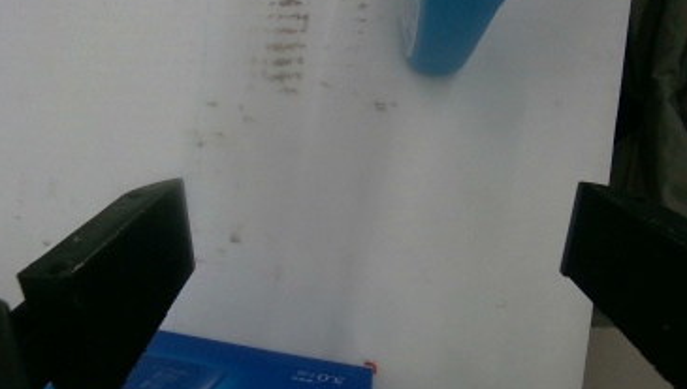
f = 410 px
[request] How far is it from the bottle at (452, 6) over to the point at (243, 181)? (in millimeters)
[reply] 185 mm.
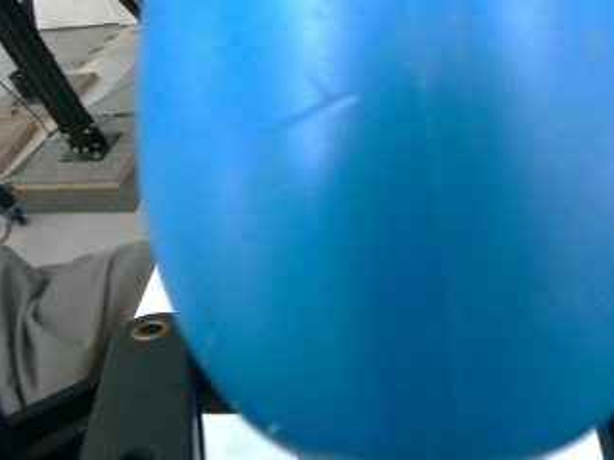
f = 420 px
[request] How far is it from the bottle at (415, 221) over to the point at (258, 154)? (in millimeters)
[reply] 19 mm.
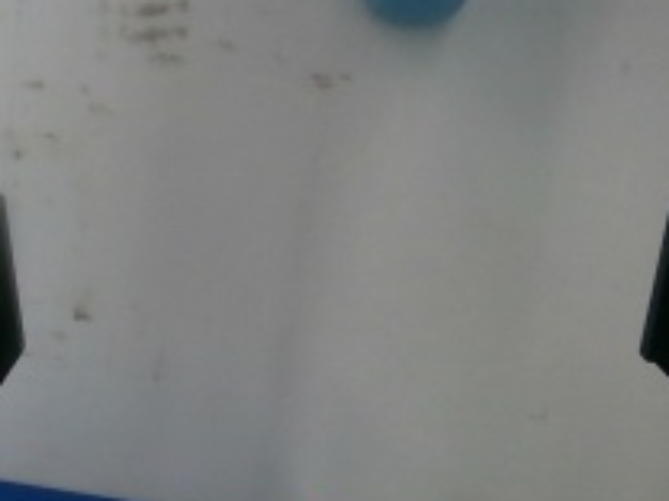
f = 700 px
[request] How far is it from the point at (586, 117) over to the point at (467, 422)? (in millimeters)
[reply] 134 mm.
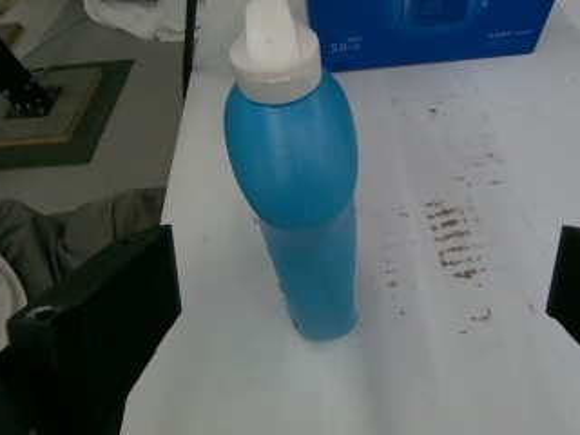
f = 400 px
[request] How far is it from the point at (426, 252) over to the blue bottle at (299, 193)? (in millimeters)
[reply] 179 mm.
